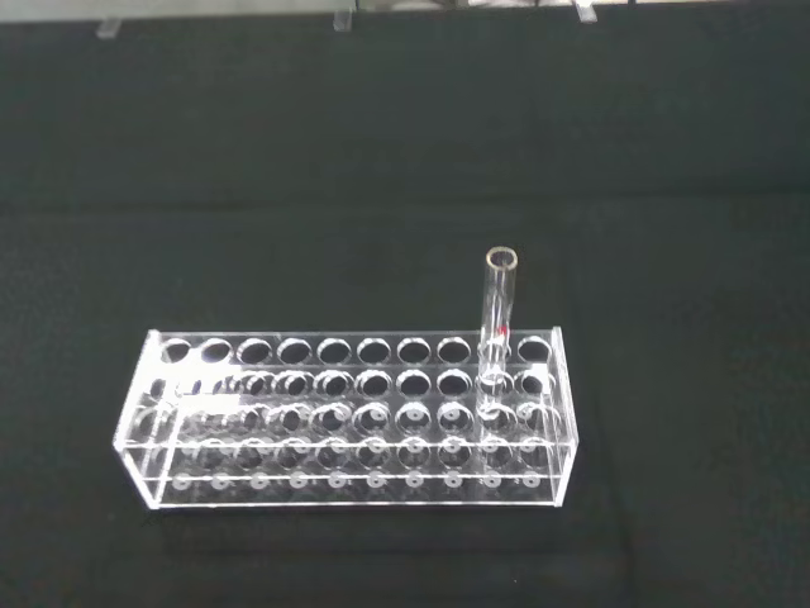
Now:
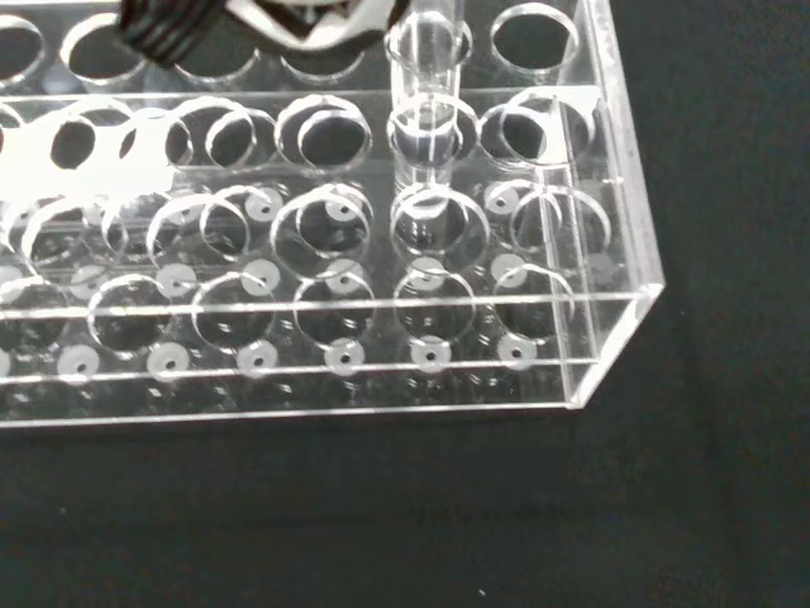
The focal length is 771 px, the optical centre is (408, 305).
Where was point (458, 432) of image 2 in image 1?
[504, 514]
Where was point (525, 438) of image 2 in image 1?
[535, 518]
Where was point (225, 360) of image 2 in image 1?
[399, 477]
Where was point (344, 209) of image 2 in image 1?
[456, 414]
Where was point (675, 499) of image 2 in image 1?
[602, 547]
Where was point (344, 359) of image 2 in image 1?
[452, 478]
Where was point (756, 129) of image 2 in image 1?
[647, 380]
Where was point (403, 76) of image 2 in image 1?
[484, 362]
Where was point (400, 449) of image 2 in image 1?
[477, 520]
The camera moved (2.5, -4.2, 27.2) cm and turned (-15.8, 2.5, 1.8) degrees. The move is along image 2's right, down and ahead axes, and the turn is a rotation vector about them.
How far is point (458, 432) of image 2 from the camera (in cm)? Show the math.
Match in image 1: (504, 514)
Lens distortion: small
With the camera's turn undone = (504, 514) rotated by (15.8, -2.5, -1.8) degrees = (470, 294)
Shift in y = 294 - 432 = -138 px
Pixels from centre = 294 - 305 = -11 px
Depth = (focal length × move down - pixels from centre × move ahead) / shift = (771 × (-4.2) - (-11) × 27.2) / (-138) = (-3238.2 - (-299.2)) / (-138) = -2939 / (-138) = 21.3 cm
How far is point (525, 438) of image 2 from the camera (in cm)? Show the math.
Match in image 1: (535, 518)
Lens distortion: small
With the camera's turn undone = (535, 518) rotated by (15.8, -2.5, -1.8) degrees = (500, 296)
Shift in y = 296 - 438 = -142 px
Pixels from centre = 296 - 305 = -9 px
Depth = (focal length × move down - pixels from centre × move ahead) / shift = (771 × (-4.2) - (-9) × 27.2) / (-142) = (-3238.2 - (-244.8)) / (-142) = -2993.4 / (-142) = 21.1 cm
